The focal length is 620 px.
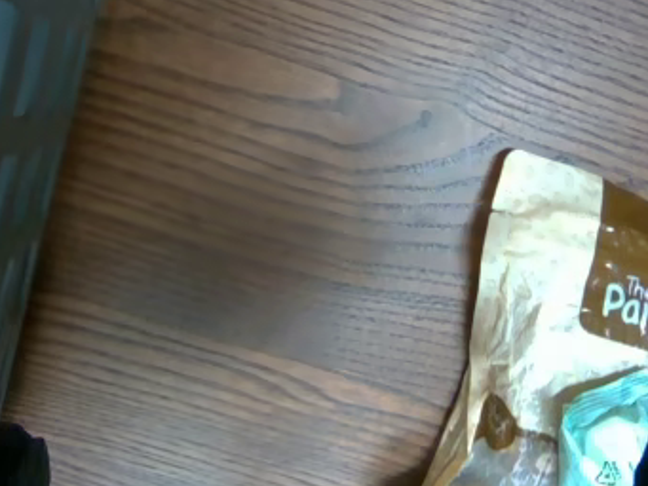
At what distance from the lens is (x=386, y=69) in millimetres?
251

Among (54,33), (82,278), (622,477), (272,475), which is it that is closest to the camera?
(54,33)

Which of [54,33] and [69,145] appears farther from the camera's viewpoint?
[69,145]

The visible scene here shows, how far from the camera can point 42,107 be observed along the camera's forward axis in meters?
0.204

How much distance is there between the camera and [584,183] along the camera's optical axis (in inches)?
9.98

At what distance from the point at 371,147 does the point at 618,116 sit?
4.16 inches

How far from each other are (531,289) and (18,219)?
19.4 cm

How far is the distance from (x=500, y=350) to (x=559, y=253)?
1.87 inches

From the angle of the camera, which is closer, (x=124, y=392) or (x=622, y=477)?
(x=622, y=477)

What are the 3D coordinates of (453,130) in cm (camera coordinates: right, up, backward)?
(5.4, 4.7, -25.7)

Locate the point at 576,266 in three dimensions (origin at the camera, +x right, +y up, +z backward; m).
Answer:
(0.101, -0.010, -0.246)

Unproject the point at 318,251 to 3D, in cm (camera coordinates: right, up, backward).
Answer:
(-0.2, -0.4, -26.5)

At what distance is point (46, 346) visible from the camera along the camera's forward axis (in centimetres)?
27.0

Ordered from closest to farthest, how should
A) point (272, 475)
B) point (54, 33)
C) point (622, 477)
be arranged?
point (54, 33) → point (622, 477) → point (272, 475)

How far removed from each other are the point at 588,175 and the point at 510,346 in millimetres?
78

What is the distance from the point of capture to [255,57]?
0.249 m

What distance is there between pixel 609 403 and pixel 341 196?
0.446 ft

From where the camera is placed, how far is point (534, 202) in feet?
0.822

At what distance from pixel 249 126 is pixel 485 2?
10.8 cm

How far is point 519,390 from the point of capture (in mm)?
257

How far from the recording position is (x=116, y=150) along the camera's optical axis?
25.4 centimetres

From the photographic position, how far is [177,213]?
26.0 centimetres
